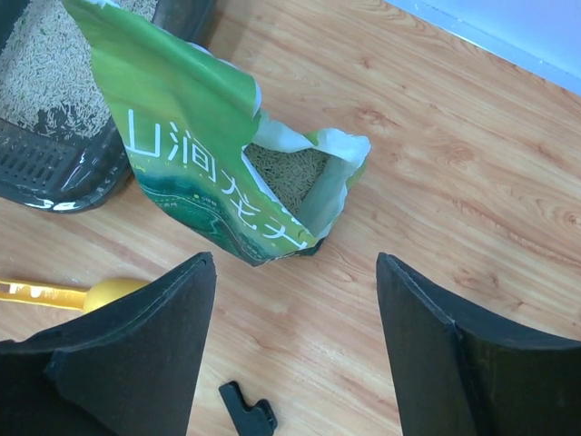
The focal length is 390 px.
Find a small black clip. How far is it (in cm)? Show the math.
Location: (253, 418)
Endpoints: (231, 417), (267, 401)
Size in pixels = sqrt((267 - 231)**2 + (417 - 401)**2) = 39 px
Actual size ~ 4.4 cm
Depth = focal length * actual size / size in pixels = 390 * 4.4 / 39 = 44.0 cm
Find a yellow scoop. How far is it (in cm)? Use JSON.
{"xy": [74, 299], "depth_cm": 43.1}
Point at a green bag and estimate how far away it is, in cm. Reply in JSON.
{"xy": [181, 97], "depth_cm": 24.8}
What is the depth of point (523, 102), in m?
0.491
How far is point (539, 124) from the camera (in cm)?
48.7
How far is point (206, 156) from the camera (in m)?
0.282
